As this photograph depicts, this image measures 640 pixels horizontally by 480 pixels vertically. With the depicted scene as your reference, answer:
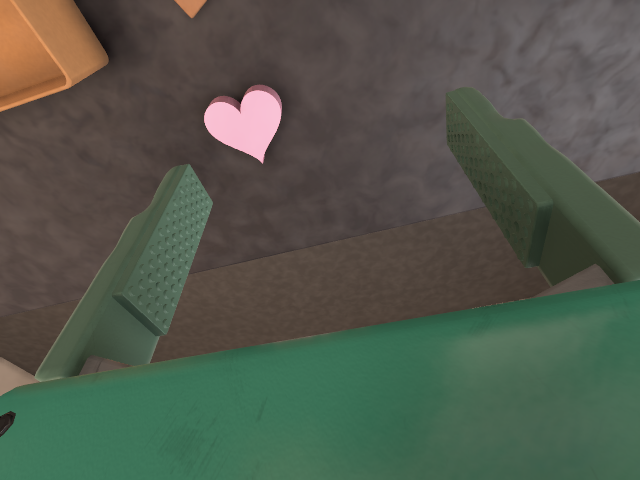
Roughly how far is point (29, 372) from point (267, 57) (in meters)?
2.84

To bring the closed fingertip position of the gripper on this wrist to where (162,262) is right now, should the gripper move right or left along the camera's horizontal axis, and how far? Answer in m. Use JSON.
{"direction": "left", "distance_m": 0.050}

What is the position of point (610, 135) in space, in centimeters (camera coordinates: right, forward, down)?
(41.5, 48.7, -14.9)

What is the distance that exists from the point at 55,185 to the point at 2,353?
7.725ft

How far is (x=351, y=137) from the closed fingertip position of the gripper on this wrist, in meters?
0.35

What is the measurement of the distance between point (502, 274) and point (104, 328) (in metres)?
1.95

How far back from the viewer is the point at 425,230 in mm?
1541

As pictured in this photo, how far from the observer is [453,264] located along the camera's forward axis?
169.3 centimetres

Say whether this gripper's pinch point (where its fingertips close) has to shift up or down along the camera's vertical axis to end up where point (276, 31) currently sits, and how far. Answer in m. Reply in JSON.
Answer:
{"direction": "up", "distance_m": 0.203}

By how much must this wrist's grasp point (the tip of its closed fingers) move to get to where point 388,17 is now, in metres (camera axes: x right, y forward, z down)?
(0.079, 0.243, -0.215)

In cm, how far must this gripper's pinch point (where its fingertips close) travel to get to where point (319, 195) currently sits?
40.0

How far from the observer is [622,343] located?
0.128 ft

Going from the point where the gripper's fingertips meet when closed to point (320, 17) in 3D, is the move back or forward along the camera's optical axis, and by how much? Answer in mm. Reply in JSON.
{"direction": "forward", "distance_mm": 241}

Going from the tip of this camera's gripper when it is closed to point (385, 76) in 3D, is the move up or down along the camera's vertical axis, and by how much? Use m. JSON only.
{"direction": "up", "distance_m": 0.169}

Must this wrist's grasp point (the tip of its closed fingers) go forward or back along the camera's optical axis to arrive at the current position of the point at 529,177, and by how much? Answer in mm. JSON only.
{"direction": "back", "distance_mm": 60}

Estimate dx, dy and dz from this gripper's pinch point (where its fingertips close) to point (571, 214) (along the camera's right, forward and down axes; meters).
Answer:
(0.053, -0.073, 0.031)

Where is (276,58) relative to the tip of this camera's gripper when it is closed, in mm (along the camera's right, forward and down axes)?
(-51, 267, -182)

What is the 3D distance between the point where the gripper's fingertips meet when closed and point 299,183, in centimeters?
38.7

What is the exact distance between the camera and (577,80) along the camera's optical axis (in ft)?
1.43

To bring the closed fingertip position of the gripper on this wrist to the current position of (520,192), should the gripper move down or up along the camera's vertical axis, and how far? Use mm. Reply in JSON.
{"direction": "down", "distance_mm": 24}
